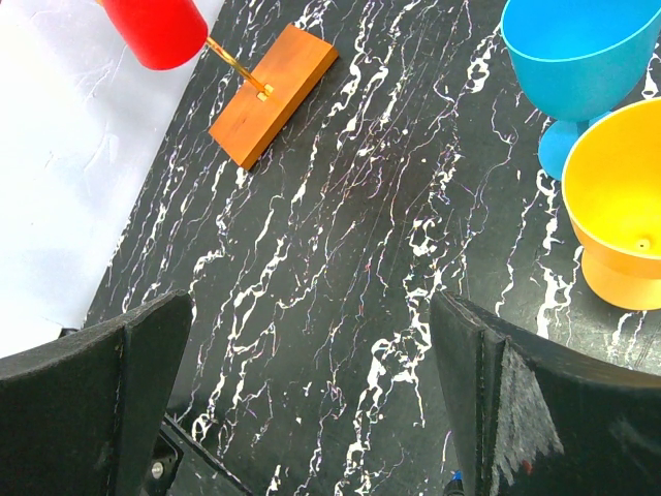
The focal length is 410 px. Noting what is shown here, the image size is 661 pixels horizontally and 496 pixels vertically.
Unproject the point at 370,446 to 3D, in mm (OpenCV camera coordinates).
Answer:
(38, 189, 391)

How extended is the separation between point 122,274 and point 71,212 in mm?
139

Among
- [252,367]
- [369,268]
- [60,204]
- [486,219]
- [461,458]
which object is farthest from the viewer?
[60,204]

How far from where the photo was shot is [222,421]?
497 mm

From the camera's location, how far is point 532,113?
39.9 centimetres

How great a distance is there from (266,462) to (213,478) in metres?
0.087

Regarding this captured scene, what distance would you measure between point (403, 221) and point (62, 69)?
1.982 ft

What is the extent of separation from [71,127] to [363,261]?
0.561m

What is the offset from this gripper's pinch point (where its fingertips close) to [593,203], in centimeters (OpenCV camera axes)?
(16.7, -4.6, 9.5)

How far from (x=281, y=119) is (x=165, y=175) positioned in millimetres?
274

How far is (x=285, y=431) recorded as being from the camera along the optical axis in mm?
446

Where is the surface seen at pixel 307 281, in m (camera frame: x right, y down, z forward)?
(-0.029, 0.036, 0.489)

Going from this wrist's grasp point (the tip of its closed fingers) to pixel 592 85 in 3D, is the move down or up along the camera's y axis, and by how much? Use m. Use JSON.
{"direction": "up", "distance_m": 0.117}

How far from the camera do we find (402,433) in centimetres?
37.8

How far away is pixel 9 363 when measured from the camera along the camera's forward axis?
0.256 feet

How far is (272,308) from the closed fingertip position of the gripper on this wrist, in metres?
0.366

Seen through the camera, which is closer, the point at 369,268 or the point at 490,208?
the point at 490,208

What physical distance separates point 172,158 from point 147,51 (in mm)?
346

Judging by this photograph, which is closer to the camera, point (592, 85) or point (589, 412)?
point (589, 412)

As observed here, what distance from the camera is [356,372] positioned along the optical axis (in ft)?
1.379

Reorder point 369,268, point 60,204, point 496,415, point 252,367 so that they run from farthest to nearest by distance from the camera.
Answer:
point 60,204 → point 252,367 → point 369,268 → point 496,415

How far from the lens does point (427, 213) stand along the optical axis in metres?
0.429

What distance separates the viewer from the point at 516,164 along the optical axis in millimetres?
392

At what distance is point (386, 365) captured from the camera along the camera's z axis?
405 millimetres

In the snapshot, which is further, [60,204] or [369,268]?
[60,204]

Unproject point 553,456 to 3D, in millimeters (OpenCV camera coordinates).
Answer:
(40, 37, 72)

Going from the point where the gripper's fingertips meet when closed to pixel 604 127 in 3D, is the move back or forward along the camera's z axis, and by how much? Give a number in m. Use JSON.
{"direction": "forward", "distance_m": 0.059}
